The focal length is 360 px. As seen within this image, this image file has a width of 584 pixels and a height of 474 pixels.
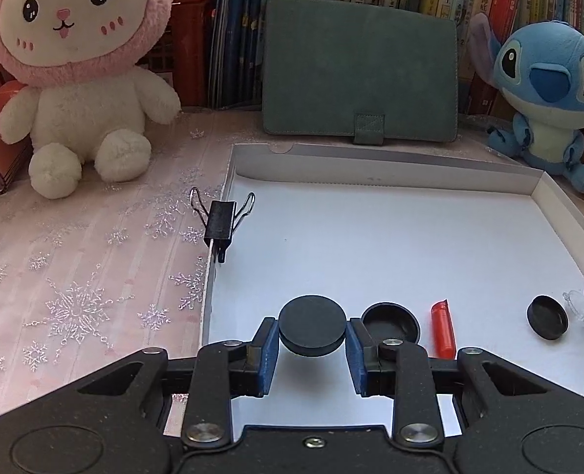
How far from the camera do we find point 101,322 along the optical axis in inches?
7.27

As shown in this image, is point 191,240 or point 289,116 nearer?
point 191,240

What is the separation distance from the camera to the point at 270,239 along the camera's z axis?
0.793ft

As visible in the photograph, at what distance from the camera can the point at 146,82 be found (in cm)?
28.7

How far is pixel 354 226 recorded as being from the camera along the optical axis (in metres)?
0.26

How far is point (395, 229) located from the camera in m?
0.26

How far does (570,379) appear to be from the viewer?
0.557ft

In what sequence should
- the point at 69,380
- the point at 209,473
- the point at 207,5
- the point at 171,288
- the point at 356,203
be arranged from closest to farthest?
the point at 209,473 < the point at 69,380 < the point at 171,288 < the point at 356,203 < the point at 207,5

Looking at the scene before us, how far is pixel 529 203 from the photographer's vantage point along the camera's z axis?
0.30 metres

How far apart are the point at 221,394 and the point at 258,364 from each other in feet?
0.09

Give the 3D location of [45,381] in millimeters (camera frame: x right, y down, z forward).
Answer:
(-135, 77, 153)

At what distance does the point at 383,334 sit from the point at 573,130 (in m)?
0.35

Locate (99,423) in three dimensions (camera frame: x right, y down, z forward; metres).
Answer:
(-0.038, 0.036, 0.058)

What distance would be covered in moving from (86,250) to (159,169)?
0.10 m

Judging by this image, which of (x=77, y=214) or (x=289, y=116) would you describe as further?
(x=289, y=116)

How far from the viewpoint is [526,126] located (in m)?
0.35

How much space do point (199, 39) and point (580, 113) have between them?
417 millimetres

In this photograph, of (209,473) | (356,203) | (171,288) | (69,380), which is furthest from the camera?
(356,203)

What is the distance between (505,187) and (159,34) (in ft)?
1.12

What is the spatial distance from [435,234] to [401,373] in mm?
196

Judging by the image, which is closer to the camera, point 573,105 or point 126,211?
point 126,211

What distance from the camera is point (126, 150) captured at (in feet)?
0.86

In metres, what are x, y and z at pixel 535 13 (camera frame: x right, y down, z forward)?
(0.349, -0.329, 0.367)
